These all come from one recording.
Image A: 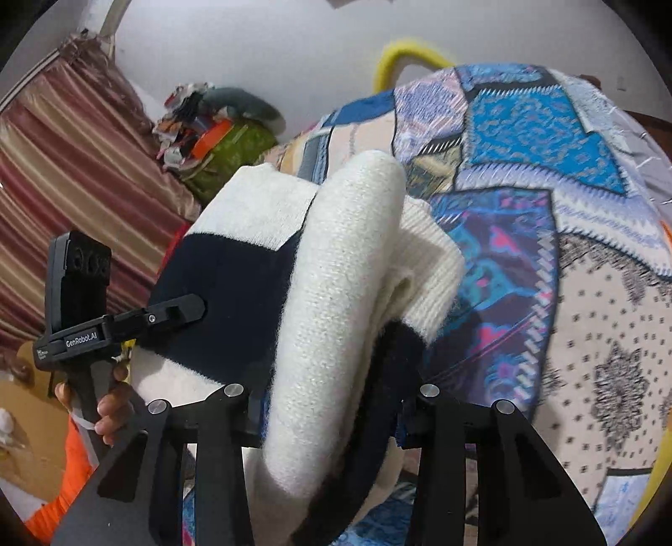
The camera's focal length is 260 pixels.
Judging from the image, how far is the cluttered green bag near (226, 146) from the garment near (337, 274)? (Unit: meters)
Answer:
1.57
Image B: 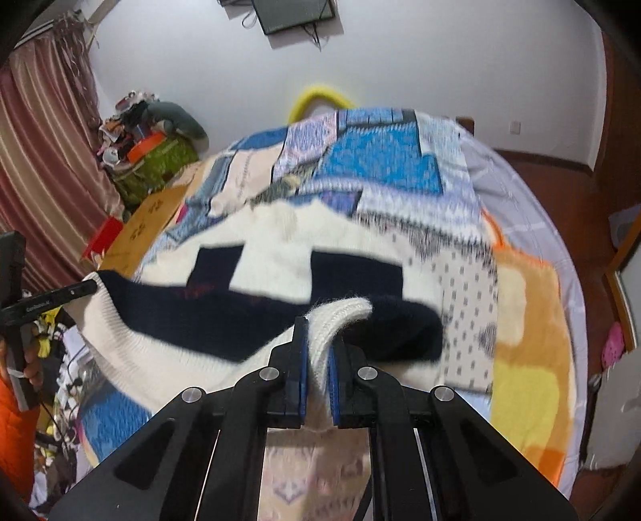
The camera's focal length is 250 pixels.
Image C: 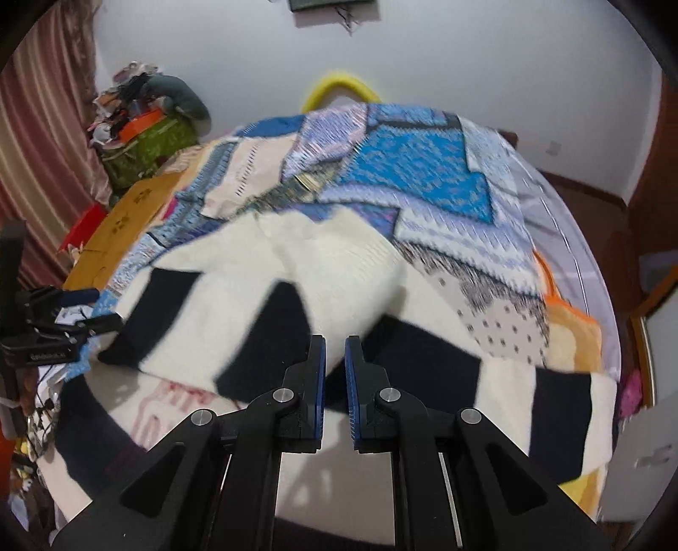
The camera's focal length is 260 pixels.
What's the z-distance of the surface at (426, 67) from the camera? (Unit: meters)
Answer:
0.92
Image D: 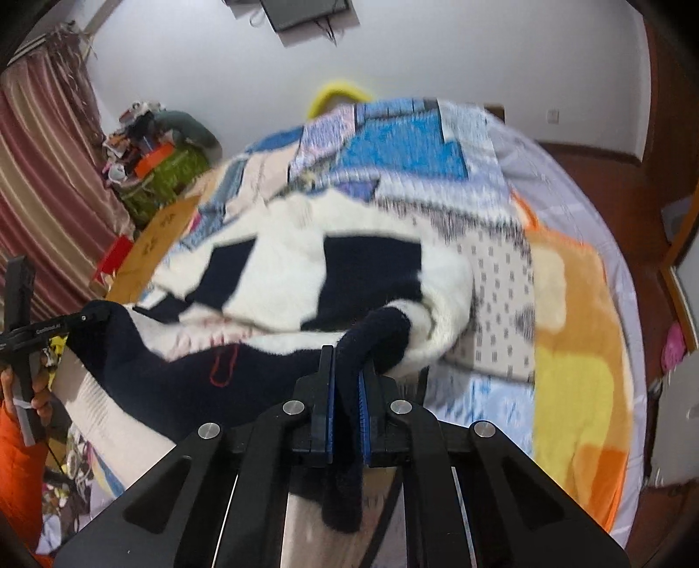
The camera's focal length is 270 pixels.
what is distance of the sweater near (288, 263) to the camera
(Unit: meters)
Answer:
0.29
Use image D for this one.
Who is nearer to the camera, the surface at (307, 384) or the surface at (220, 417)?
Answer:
surface at (307, 384)
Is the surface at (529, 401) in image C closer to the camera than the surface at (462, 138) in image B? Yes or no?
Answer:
yes
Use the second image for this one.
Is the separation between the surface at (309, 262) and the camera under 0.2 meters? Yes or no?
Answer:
no
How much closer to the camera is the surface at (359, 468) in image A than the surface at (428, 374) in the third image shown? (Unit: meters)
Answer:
0.13
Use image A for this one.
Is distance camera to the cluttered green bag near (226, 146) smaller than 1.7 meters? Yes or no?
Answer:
yes
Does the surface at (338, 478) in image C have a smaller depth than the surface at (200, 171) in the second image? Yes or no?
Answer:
yes
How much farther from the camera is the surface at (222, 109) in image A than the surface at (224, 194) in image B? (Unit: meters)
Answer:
0.58
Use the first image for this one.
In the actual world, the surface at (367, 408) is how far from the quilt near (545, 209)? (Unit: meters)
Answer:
0.27
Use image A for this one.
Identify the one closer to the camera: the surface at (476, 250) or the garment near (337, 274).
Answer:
garment near (337, 274)
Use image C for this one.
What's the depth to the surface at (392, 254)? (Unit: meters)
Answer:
0.23
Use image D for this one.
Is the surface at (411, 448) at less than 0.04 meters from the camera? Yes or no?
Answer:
no
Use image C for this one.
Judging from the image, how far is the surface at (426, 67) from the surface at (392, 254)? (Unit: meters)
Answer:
1.32
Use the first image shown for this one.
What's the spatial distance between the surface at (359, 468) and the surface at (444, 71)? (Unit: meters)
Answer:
0.69
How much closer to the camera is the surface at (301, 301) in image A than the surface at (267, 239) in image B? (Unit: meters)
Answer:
0.27
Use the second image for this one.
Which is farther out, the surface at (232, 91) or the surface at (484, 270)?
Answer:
surface at (232, 91)
